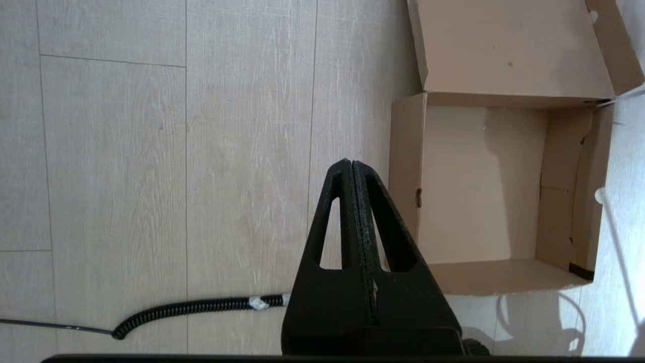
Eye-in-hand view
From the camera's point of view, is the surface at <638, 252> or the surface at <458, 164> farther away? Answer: the surface at <638, 252>
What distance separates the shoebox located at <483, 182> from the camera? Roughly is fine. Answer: 63 cm
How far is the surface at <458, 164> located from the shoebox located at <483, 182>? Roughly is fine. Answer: 6 cm
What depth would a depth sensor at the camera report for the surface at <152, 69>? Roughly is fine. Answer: 52 cm
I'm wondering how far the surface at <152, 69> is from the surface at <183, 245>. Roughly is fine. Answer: 29 cm
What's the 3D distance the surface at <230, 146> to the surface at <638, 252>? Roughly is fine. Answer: 88 cm
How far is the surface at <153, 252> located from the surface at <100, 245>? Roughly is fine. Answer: 8 cm
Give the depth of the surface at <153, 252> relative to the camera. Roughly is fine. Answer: 56 cm
